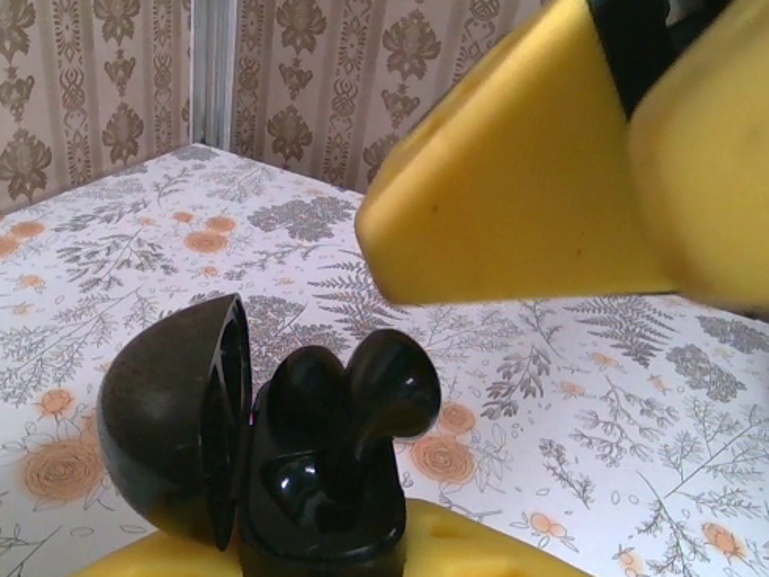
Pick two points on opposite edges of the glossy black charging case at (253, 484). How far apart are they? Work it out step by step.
Actual size ≈ 3.5 cm
Endpoints: (103, 456), (405, 514)
Size in pixels = √((405 − 103)² + (514 − 456)²) = 308 px
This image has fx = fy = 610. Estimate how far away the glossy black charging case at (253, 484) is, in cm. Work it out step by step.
Depth = focal length × actual size ÷ size in pixels = 610 × 3.5 ÷ 308 = 6.9 cm
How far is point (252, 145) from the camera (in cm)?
83.9
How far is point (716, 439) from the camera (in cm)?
42.1
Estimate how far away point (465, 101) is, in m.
0.094
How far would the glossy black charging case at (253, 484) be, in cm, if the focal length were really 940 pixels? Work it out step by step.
Depth = focal length × actual size ÷ size in pixels = 940 × 3.5 ÷ 308 = 10.7 cm
